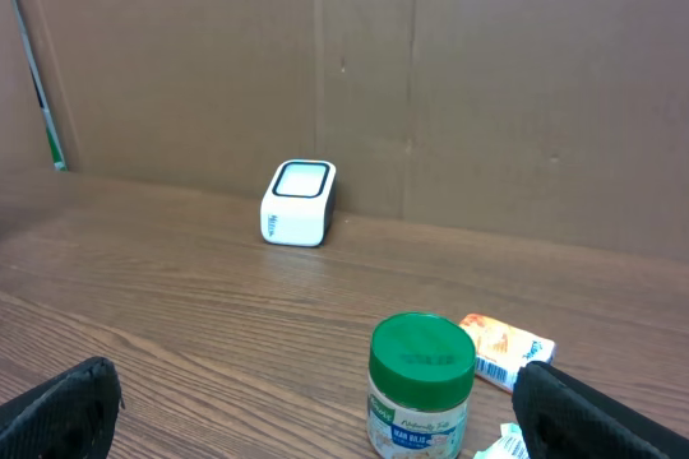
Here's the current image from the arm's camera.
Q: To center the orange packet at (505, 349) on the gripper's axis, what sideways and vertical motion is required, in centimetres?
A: Right 15.0 cm, down 16.0 cm
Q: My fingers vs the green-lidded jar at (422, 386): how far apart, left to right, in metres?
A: Right 0.058 m
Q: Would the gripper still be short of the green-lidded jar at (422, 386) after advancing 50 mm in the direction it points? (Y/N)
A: Y
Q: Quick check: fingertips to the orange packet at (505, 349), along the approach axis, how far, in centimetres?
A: ~19.5 cm
